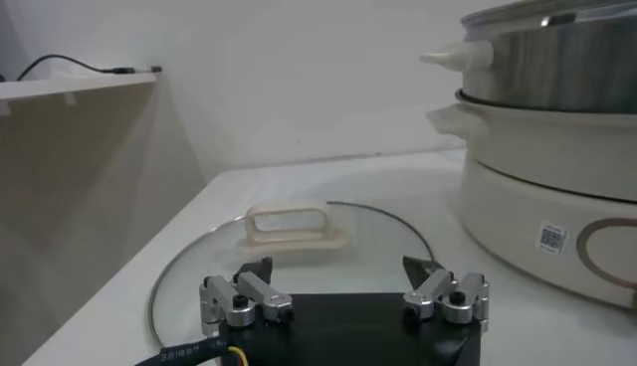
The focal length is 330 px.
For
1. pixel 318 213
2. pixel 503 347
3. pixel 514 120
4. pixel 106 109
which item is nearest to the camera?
pixel 503 347

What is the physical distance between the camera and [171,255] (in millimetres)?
392

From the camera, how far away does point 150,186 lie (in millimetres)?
716

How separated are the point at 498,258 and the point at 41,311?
1.11 metres

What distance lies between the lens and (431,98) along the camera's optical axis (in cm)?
62.3

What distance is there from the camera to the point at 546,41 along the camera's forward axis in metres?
0.21

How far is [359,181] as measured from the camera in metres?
0.55

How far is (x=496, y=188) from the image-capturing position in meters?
0.28

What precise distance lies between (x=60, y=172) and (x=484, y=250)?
2.753 ft

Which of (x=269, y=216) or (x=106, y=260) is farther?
(x=106, y=260)

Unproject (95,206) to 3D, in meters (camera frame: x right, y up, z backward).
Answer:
(-0.518, -0.046, -0.740)

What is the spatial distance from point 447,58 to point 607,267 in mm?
192

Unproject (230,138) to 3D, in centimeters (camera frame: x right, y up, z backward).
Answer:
(-18.7, 9.7, -67.0)

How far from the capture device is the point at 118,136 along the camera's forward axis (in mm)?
678

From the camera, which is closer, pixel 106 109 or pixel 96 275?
pixel 106 109

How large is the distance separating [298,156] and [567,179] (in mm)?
503

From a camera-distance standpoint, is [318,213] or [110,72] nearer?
[318,213]

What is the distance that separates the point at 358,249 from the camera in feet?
1.17

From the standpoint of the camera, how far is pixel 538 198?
24.9 centimetres

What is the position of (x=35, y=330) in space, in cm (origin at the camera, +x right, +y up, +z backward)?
(-79.0, -39.8, -89.4)

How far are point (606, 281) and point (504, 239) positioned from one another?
75 mm

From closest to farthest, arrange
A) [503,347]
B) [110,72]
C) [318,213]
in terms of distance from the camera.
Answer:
[503,347], [318,213], [110,72]

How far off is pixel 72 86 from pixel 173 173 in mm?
288
